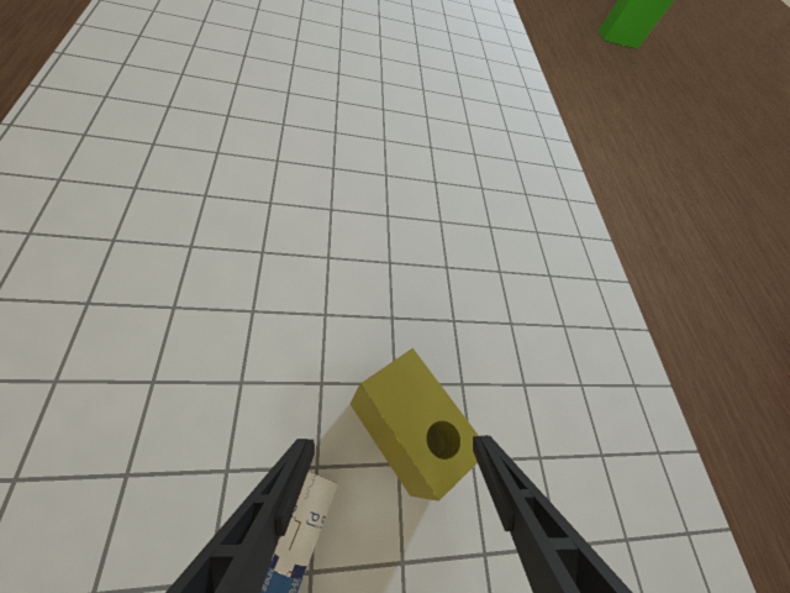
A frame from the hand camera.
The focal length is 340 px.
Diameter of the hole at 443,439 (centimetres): 2 centimetres
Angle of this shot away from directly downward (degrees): 30°
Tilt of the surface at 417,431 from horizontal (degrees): 0°
